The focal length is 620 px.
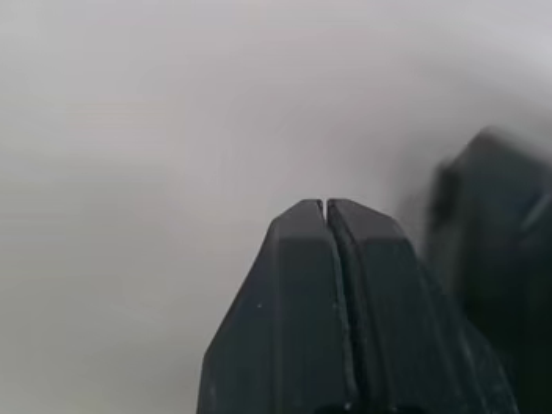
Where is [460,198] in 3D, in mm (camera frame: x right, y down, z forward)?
(62, -3, 209)

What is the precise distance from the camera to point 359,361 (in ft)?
0.201

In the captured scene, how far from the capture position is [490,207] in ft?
0.691

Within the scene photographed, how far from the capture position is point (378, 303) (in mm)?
66

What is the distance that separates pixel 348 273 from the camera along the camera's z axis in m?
0.070

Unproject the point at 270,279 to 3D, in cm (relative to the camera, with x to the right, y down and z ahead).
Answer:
(-0.1, 0.8, 6.9)

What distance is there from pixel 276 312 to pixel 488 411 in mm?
22

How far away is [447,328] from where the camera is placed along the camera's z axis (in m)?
0.065

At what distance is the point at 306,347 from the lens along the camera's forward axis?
6.2 centimetres

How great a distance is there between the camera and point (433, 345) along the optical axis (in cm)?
6.3

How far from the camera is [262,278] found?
0.071 metres

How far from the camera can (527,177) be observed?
22.9 cm

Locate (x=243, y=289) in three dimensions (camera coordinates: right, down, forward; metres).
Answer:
(-0.004, 0.010, 0.073)
